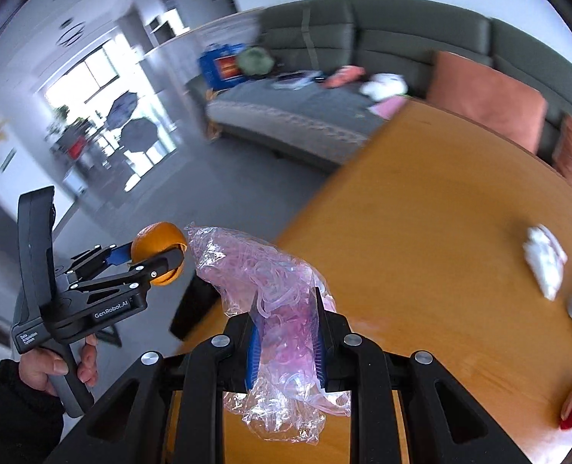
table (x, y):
column 421, row 217
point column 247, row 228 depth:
1.199 m
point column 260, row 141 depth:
1.288 m
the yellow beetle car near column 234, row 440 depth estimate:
can't see any yellow beetle car
